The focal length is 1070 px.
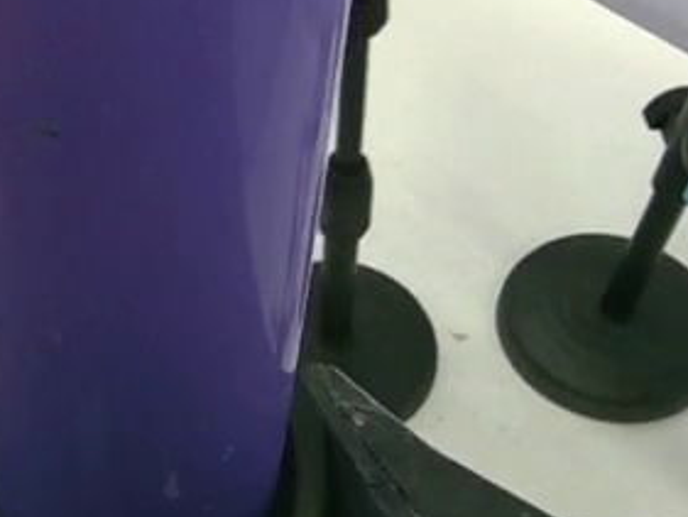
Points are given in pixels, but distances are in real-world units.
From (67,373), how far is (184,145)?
0.023 meters

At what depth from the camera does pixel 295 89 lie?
76mm

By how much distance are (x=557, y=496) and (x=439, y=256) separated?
0.513 feet

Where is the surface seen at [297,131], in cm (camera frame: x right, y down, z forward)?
(-0.4, -0.9, 7.9)

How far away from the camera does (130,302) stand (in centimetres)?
8.0

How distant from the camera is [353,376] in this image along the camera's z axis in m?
0.566

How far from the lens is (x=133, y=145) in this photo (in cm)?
7.1

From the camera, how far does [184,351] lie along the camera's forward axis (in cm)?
8.5

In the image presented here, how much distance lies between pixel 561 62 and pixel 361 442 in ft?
2.186

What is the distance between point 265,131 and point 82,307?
20 mm

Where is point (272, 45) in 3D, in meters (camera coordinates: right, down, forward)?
(-0.005, -0.014, 0.072)

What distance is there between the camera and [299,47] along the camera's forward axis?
7.4 centimetres

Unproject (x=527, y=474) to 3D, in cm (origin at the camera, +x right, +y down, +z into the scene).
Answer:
(8.8, 10.7, 55.3)

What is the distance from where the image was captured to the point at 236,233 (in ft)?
0.263

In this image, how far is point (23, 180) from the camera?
0.073m

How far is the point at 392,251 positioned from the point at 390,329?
68mm

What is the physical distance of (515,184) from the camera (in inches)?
26.60
